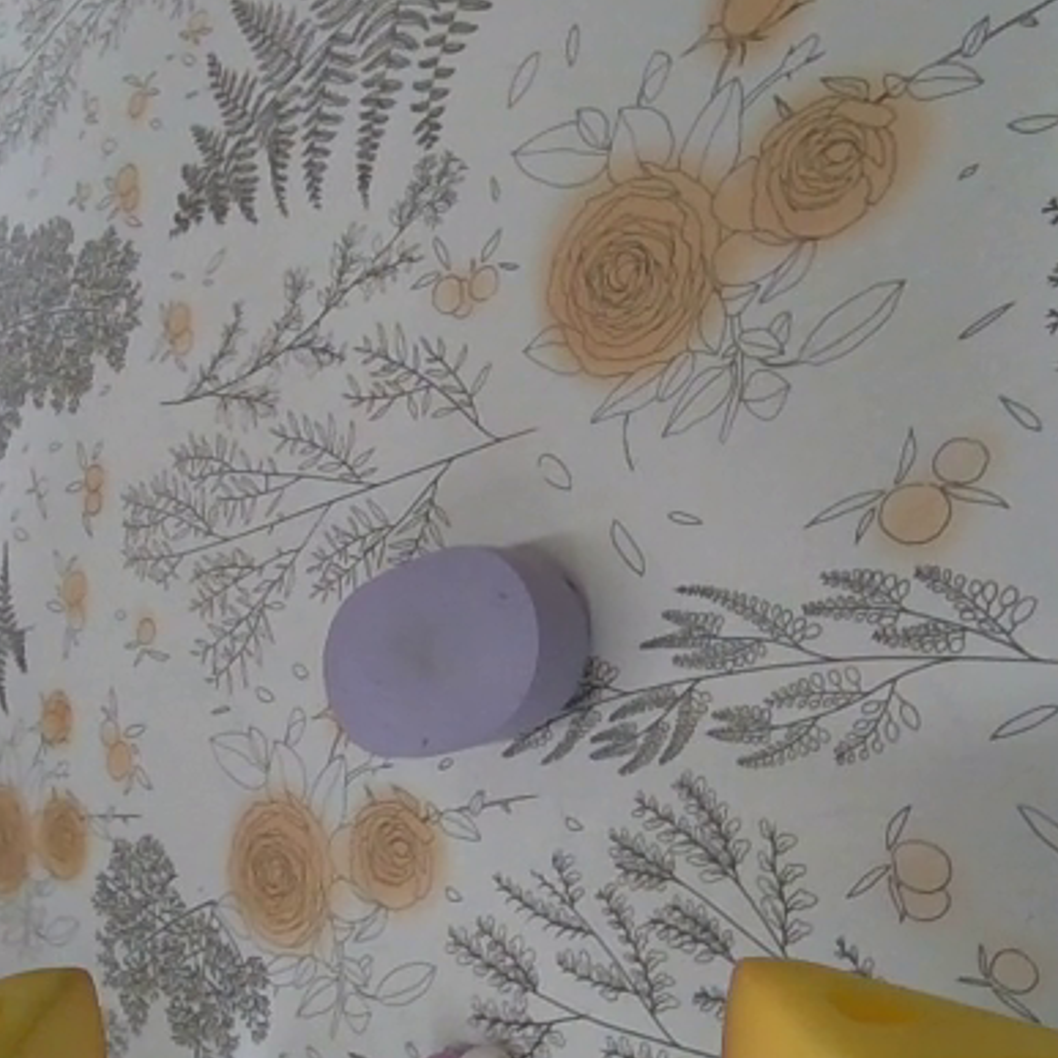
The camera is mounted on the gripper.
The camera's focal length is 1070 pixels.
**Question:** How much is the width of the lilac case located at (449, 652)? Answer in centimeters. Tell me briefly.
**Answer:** 4.0 centimetres or so.

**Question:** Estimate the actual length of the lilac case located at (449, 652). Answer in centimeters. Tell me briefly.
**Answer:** I'd guess 6.0 centimetres.

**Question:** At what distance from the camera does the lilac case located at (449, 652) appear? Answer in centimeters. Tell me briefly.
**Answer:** It's 21.5 centimetres away.

